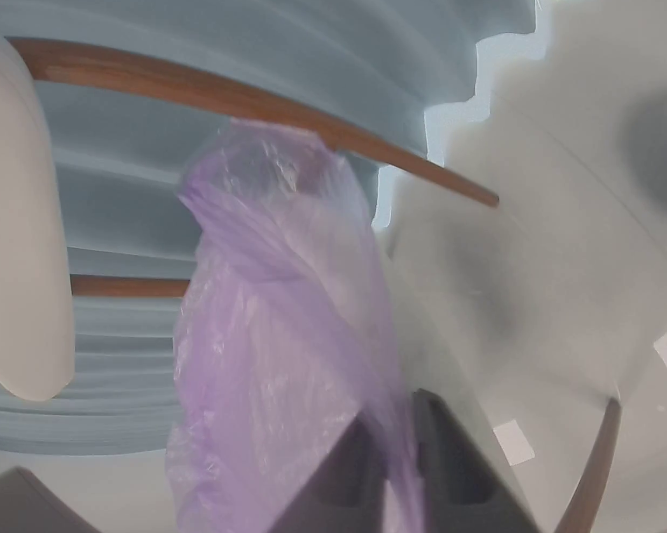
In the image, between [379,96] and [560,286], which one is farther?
[379,96]

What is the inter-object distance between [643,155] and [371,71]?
519 mm

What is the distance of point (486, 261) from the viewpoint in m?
0.48

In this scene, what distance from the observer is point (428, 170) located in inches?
13.33

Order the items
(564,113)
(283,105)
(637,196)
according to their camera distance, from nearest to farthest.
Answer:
(283,105), (637,196), (564,113)

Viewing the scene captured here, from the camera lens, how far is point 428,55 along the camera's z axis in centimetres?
38.3

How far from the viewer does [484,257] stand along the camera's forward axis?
0.49 metres

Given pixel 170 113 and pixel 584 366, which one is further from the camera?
pixel 170 113

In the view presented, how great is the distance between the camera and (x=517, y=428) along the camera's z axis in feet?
1.30

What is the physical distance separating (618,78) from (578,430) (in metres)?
0.63

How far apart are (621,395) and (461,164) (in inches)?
21.24

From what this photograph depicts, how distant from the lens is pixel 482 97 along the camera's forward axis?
49.2 centimetres

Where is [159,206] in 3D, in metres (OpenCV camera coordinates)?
(-0.364, -0.117, 0.540)

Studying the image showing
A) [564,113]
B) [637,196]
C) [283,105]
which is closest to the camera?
[283,105]

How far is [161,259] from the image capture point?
601 mm

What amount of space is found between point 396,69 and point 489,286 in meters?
0.47

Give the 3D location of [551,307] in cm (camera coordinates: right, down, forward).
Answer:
(36.1, 7.5, 37.4)

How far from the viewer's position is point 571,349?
1.114 ft

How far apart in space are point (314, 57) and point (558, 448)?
79.6 cm

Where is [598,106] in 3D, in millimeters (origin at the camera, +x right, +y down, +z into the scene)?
(449, -284, 296)

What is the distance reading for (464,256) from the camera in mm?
520

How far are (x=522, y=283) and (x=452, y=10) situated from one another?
55.7cm

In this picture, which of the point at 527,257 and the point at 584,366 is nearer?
the point at 584,366
